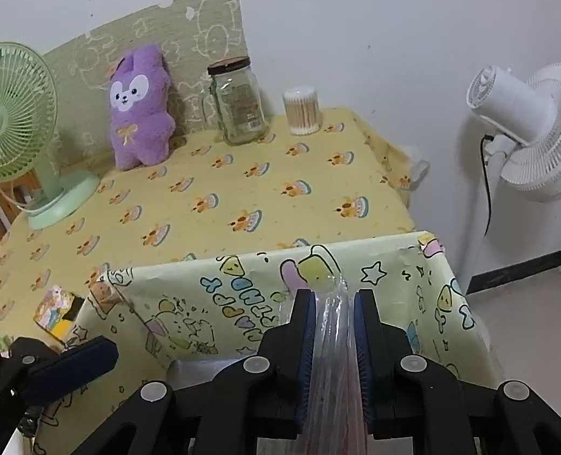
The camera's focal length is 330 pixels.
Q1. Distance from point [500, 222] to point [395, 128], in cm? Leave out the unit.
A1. 47.4

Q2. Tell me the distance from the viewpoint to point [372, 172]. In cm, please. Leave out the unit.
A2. 40.1

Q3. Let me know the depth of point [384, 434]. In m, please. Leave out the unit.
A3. 0.065

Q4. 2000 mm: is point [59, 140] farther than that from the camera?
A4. No

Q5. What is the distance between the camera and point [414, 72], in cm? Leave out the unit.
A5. 57.9

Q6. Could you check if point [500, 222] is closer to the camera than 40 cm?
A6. No

